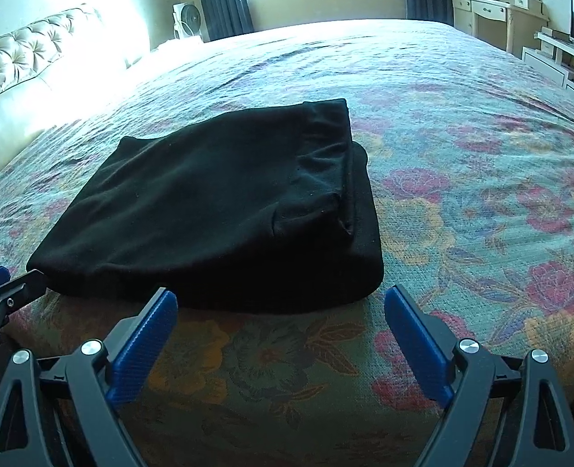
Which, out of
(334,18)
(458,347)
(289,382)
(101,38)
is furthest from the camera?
(334,18)

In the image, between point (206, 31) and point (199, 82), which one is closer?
point (199, 82)

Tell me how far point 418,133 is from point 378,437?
0.350 meters

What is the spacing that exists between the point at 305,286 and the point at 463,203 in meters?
0.189

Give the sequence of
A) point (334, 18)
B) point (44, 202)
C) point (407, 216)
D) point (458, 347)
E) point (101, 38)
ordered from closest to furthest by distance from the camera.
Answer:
point (458, 347) < point (407, 216) < point (44, 202) < point (101, 38) < point (334, 18)

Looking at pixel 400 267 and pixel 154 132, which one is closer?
pixel 400 267

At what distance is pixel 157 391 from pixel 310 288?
0.140 meters

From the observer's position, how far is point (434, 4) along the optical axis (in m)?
1.807

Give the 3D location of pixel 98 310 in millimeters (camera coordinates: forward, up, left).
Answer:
(218, -79, 182)

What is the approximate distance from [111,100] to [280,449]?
1026 mm

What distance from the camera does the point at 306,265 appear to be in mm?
180

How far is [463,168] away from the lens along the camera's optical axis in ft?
0.906

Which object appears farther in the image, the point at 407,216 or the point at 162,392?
the point at 407,216

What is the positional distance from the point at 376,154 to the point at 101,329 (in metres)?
0.350

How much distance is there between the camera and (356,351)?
0.174 meters

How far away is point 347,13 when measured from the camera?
223.4 centimetres

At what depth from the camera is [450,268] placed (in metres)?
0.201

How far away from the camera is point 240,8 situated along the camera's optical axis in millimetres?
2170

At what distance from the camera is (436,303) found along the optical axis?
184mm

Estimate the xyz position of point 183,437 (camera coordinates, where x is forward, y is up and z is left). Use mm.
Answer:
(146, -144, 70)

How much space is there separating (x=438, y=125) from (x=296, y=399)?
0.379 metres

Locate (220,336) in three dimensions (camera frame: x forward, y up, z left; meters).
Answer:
(0.196, -0.078, 0.049)

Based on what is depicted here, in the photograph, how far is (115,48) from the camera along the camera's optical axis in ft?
3.914
